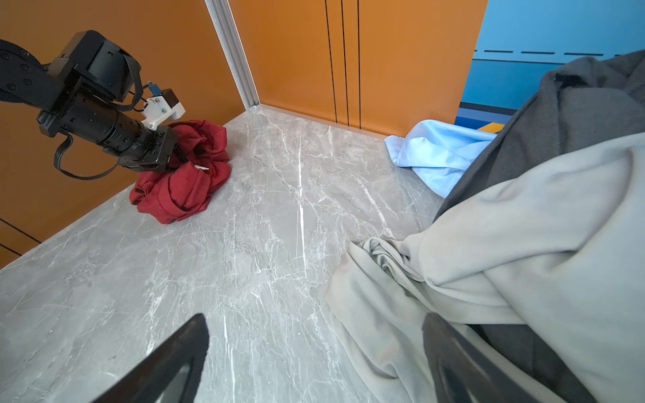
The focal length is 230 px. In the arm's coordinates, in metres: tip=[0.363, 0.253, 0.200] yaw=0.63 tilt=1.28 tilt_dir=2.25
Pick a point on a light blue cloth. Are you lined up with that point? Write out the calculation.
Light blue cloth: pixel (436, 153)
Where the gripper would land, going straight down: (344, 393)
Error right in the image: about 0.167 m
Error up in the image: about 0.247 m
Image right, in the arm's axes = (cos(yaw), sin(yaw)) = (cos(0.63), sin(0.63)) = (0.808, 0.589)
Image up, in the arm's axes = (-sin(yaw), cos(yaw)) = (-0.589, 0.808)
Move = error right * image right + error up * image up = 0.167 * (0.808, 0.589) + 0.247 * (-0.589, 0.808) = (-0.011, 0.298) m
New position = tip + move = (0.363, 0.253) + (-0.011, 0.298) = (0.352, 0.551) m
Length of the move = sqrt((-0.011)^2 + 0.298^2) = 0.298 m
Lined up (within 0.02 m)? 0.298 >= 0.02, so no
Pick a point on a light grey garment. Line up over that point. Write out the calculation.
Light grey garment: pixel (523, 244)
Where the gripper would land, going straight down: (344, 393)
Error right in the image: about 0.143 m
Error up in the image: about 0.058 m
Image right, in the arm's axes = (cos(yaw), sin(yaw)) = (cos(0.63), sin(0.63)) = (0.808, 0.589)
Image up, in the arm's axes = (-sin(yaw), cos(yaw)) = (-0.589, 0.808)
Move = error right * image right + error up * image up = 0.143 * (0.808, 0.589) + 0.058 * (-0.589, 0.808) = (0.081, 0.131) m
New position = tip + move = (0.363, 0.253) + (0.081, 0.131) = (0.444, 0.384) m
Length of the move = sqrt(0.081^2 + 0.131^2) = 0.154 m
Lined up already (within 0.02 m)? 0.154 >= 0.02, so no
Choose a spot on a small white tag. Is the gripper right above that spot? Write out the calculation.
Small white tag: pixel (202, 168)
Where the gripper would land, going straight down: (344, 393)
Error right in the image: about -0.238 m
Error up in the image: about 0.316 m
Image right, in the arm's axes = (cos(yaw), sin(yaw)) = (cos(0.63), sin(0.63)) = (0.808, 0.589)
Image up, in the arm's axes = (-sin(yaw), cos(yaw)) = (-0.589, 0.808)
Move = error right * image right + error up * image up = -0.238 * (0.808, 0.589) + 0.316 * (-0.589, 0.808) = (-0.378, 0.115) m
New position = tip + move = (0.363, 0.253) + (-0.378, 0.115) = (-0.015, 0.368) m
Length of the move = sqrt((-0.378)^2 + 0.115^2) = 0.395 m
Lined up (within 0.02 m)? 0.395 >= 0.02, so no
